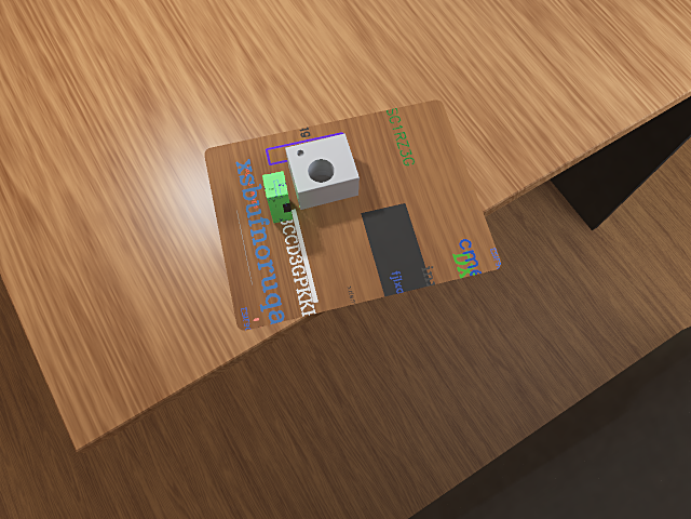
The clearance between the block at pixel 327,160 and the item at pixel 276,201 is 0.5 inches.
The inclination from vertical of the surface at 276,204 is 0 degrees.
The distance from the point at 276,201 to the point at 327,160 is 3.7 inches.
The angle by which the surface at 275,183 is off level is 0 degrees.
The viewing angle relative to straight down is 20 degrees.
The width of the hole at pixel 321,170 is 1.4 inches.
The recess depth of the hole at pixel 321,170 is 1.7 inches.
